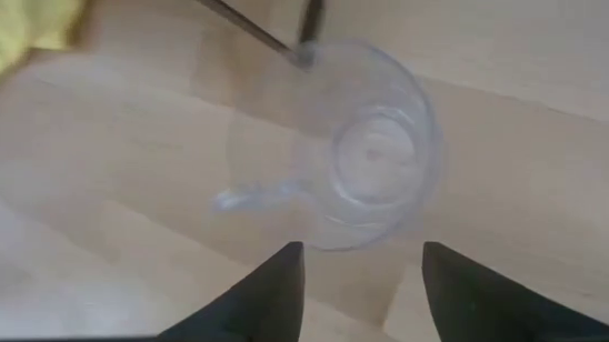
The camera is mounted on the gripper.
The lateral offset of the yellow cloth at pixel (21, 23) from the gripper fingertips is 0.249 metres to the left.
